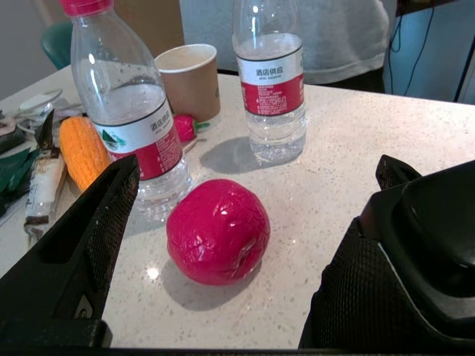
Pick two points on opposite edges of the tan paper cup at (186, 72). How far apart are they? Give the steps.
Real size ~ 9.3 cm
Edges: (185, 45), (189, 115)
Size in pixels = sqrt((189 - 185)**2 + (115 - 45)**2) = 70 px
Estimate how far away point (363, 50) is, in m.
0.525
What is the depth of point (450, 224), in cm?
6.2
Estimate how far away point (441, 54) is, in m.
1.346
